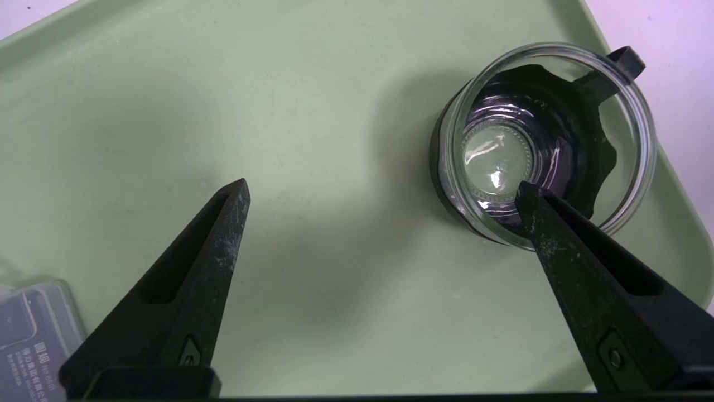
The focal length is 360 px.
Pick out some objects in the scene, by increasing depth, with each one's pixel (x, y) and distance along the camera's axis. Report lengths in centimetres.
1. clear plastic box: [40, 327], 15.2 cm
2. green tray: [119, 120], 16.7 cm
3. clear glass cup: [484, 144], 17.6 cm

